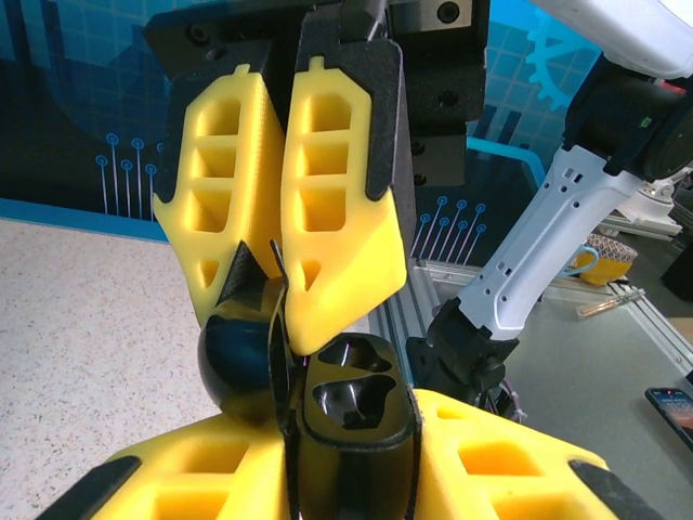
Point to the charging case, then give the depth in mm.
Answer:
[352,406], 83 mm

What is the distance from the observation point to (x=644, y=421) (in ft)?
1.946

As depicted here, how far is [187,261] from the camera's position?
0.094 m

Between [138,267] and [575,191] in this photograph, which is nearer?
[575,191]

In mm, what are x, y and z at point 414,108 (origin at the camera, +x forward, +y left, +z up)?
(134, -22, 48)

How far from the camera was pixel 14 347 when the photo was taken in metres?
0.464

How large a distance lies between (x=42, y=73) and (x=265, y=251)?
26.61 inches

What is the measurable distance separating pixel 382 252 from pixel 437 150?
0.068m

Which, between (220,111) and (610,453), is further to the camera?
(610,453)

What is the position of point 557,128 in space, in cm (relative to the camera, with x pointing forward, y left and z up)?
(66.9, -33.7, 21.0)

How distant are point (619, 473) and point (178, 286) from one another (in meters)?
0.625

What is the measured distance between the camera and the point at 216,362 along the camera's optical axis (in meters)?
0.067

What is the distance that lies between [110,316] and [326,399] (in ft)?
1.756

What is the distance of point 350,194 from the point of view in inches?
3.50

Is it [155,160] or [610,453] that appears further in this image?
[155,160]

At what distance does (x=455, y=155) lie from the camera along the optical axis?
14.4 centimetres

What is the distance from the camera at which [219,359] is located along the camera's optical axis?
67mm

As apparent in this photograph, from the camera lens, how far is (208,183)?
0.098 meters
